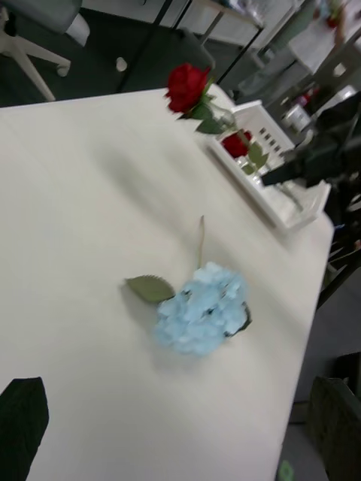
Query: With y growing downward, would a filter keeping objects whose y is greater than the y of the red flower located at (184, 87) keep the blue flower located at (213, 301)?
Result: yes
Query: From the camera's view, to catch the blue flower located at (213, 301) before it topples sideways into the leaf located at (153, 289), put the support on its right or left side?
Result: left
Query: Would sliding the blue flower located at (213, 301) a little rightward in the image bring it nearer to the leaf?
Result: no
